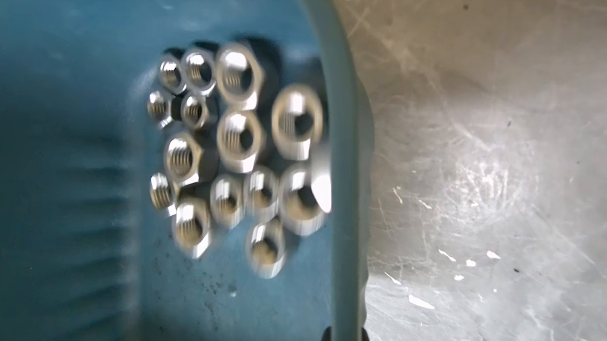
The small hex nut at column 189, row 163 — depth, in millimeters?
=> 147 mm
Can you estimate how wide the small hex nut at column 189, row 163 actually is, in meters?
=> 0.027 m
